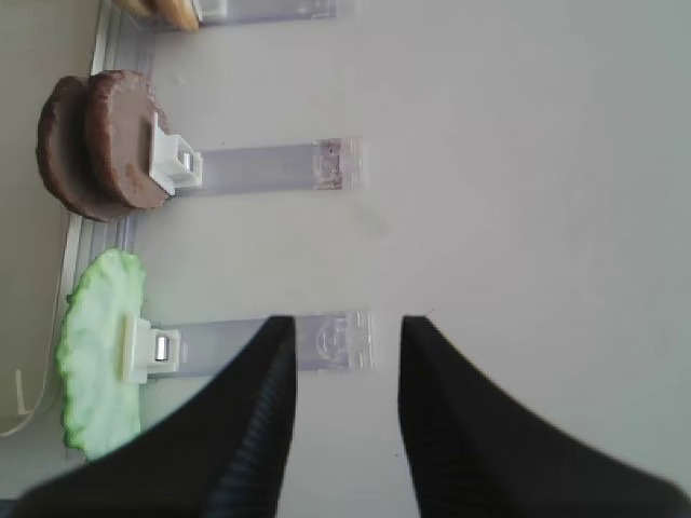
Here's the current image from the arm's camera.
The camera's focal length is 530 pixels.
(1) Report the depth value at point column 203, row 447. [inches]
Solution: 2.7 inches.
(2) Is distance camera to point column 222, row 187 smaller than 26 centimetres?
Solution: No.
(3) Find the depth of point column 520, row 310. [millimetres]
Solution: 337 millimetres.
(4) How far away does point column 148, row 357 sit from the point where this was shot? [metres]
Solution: 0.307 metres.
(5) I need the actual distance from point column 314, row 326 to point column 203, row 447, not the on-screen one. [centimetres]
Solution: 27.7 centimetres.
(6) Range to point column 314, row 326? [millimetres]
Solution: 343 millimetres.
